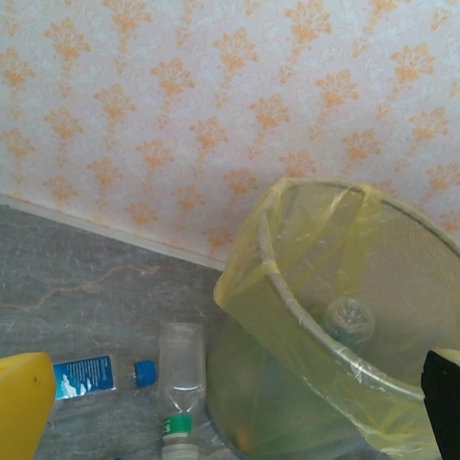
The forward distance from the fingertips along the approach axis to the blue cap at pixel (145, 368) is 10.7 inches.
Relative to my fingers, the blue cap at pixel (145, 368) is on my left.
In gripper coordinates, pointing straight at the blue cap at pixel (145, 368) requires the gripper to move down.
